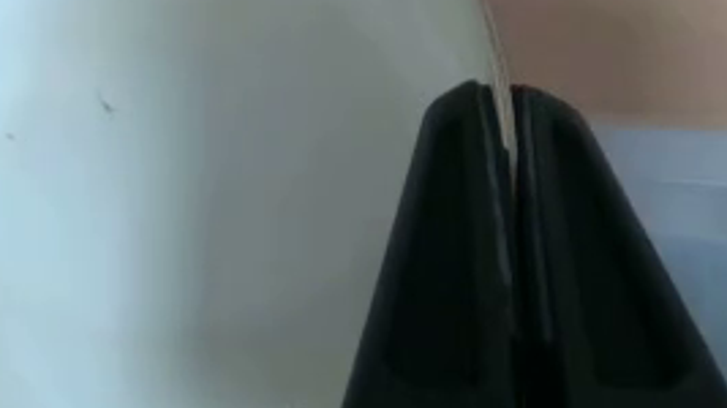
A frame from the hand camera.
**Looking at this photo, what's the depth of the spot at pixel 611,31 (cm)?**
22 centimetres

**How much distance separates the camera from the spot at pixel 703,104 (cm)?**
21 centimetres

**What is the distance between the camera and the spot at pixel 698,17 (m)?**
0.21 metres

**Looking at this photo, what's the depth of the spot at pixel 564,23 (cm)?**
22 centimetres

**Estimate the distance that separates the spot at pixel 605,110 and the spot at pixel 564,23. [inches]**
1 inch

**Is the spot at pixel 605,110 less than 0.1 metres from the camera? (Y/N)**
N

